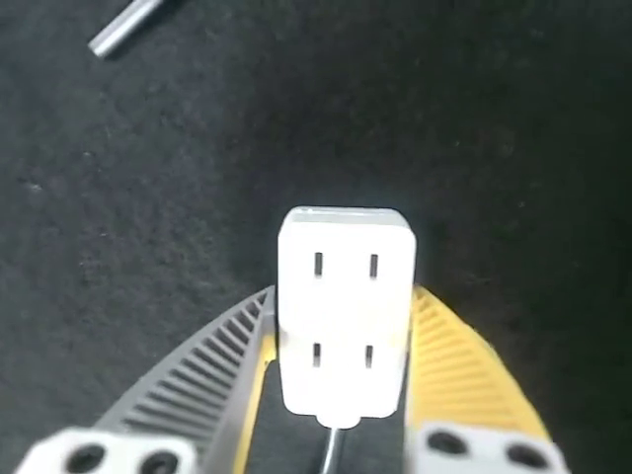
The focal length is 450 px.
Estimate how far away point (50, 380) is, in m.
0.155
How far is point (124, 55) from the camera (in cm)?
12.0
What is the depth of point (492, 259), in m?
0.132
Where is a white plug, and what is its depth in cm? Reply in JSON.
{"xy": [346, 257], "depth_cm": 10.8}
